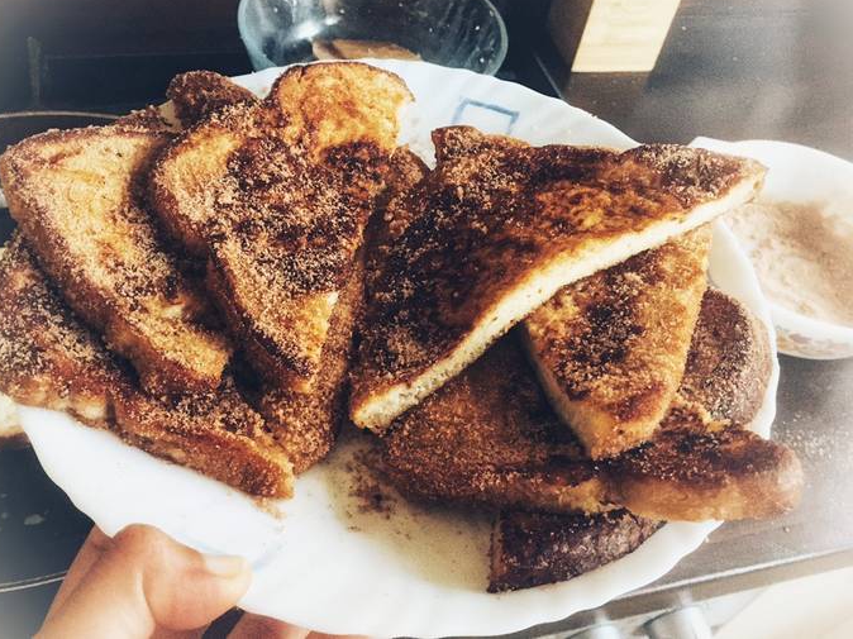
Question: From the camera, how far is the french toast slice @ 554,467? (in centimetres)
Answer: About 34.2 centimetres.

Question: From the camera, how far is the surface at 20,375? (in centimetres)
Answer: About 33.9 centimetres.

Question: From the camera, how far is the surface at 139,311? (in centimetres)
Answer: About 35.8 centimetres.

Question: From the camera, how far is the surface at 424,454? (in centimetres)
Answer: About 35.0 centimetres.

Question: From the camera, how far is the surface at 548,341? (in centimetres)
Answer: About 35.8 centimetres.

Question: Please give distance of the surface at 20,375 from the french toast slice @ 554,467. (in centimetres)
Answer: About 17.6 centimetres.

